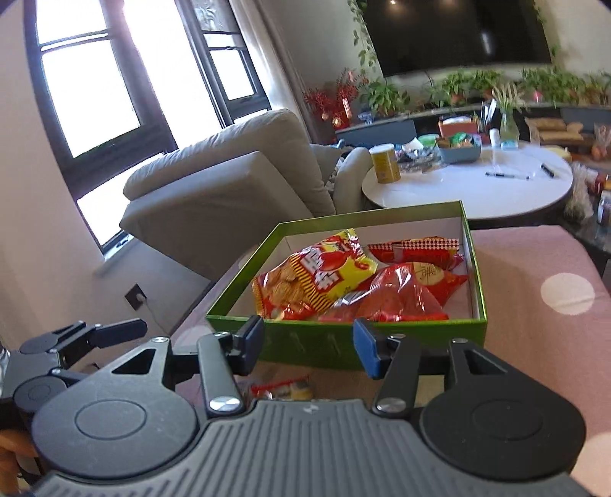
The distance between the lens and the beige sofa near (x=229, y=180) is 0.514 m.
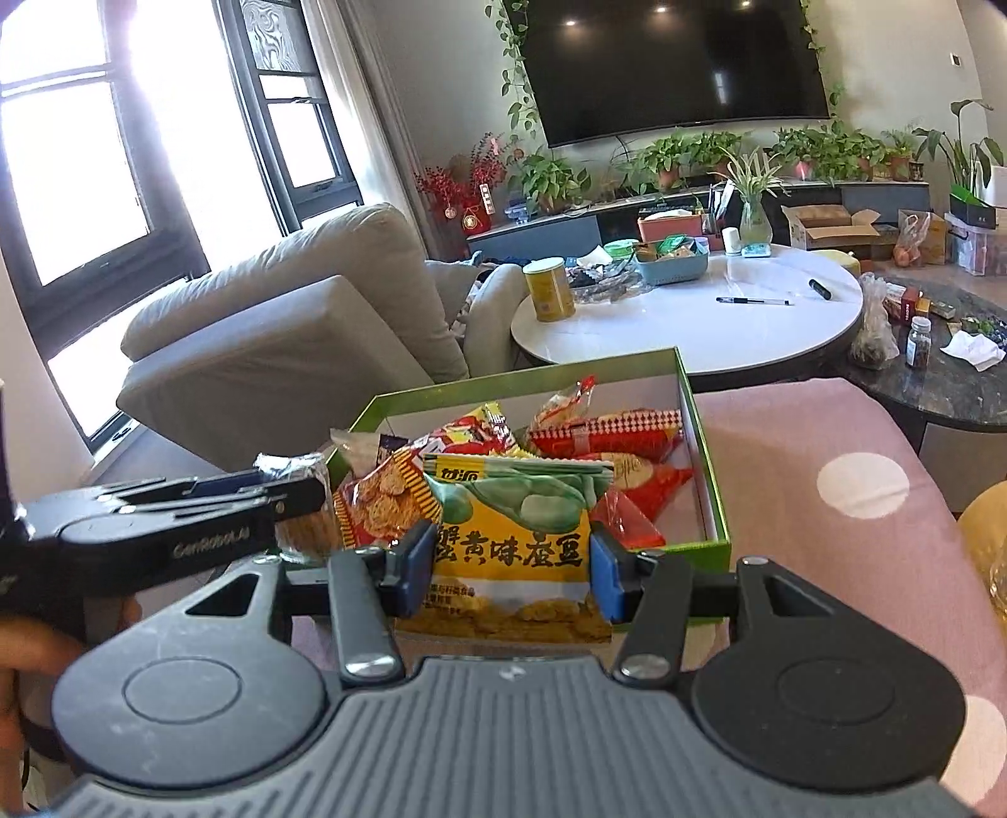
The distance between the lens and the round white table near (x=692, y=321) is 0.761 m.
